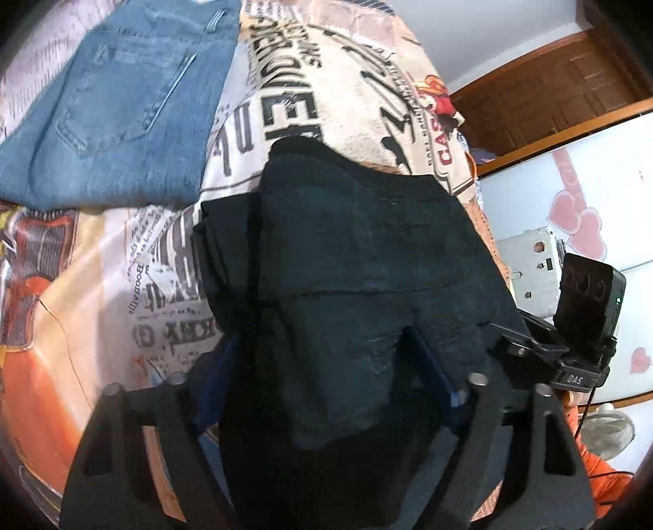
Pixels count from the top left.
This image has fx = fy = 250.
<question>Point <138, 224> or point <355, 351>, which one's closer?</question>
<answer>Closer: point <355, 351></answer>
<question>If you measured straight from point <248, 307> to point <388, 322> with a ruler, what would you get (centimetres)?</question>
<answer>Close to 6.4 centimetres.</answer>
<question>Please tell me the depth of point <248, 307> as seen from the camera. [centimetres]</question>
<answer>Maybe 10.9 centimetres.</answer>
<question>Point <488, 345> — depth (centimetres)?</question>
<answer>The depth is 12.9 centimetres.</answer>
